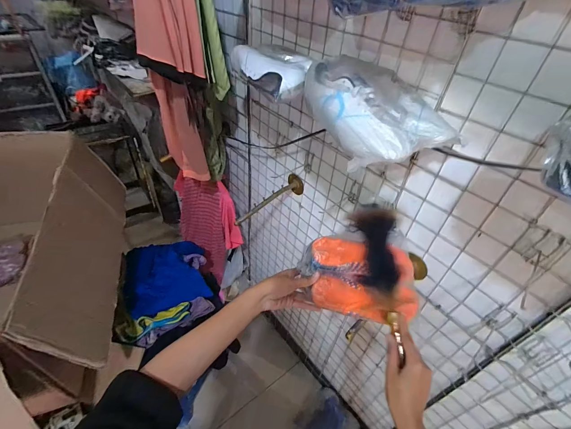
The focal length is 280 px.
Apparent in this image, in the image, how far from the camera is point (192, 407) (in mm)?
1245

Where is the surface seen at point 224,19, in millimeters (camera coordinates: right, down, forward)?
(-196, -622, 890)

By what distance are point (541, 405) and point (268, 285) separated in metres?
0.61

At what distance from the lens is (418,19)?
1.567 feet

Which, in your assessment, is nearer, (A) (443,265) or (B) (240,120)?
(A) (443,265)

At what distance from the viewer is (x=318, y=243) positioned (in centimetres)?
55.2

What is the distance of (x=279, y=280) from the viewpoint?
49.7cm

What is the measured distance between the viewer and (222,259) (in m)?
1.30

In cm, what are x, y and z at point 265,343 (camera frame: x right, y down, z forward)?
(-11.0, 72.5, 156.4)

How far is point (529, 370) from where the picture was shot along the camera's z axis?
1.804 feet

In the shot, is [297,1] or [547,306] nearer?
[547,306]

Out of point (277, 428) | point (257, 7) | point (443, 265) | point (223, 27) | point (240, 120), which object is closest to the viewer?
point (443, 265)

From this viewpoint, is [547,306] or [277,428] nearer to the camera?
[547,306]

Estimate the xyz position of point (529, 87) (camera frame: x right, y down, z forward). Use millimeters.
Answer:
(354, -183, 403)

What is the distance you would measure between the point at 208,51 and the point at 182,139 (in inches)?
10.40

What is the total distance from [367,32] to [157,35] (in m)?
0.45

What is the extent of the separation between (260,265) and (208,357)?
99.9 centimetres

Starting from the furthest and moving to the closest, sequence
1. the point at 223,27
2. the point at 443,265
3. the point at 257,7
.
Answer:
the point at 223,27
the point at 257,7
the point at 443,265

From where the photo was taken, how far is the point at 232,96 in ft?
3.41

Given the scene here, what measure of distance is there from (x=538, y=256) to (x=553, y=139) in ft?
0.79

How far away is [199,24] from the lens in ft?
2.22

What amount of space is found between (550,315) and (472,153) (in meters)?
0.31

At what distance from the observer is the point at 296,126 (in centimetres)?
82.7
